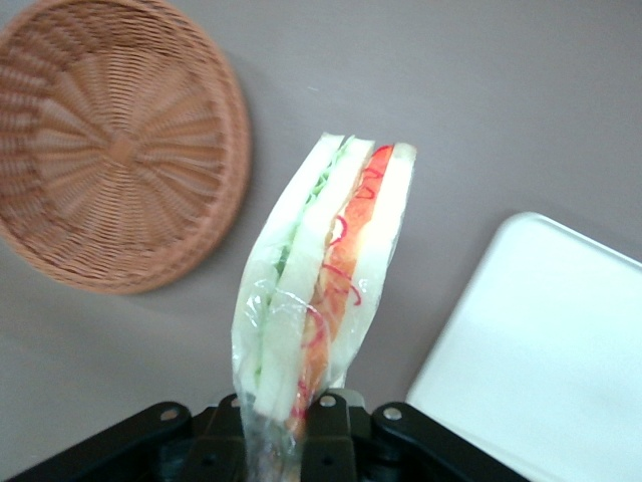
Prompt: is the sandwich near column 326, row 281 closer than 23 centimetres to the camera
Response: yes

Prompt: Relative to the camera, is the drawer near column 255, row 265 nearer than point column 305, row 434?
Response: not in the image

